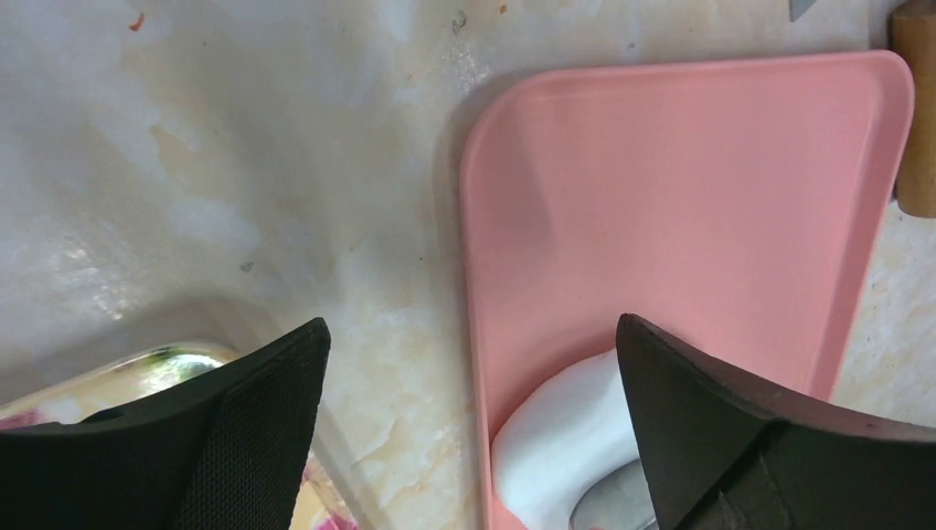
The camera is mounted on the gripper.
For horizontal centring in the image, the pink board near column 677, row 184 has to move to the left.
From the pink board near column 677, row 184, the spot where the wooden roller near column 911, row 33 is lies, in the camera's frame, 105 mm right, 67 mm up and 7 mm forward.
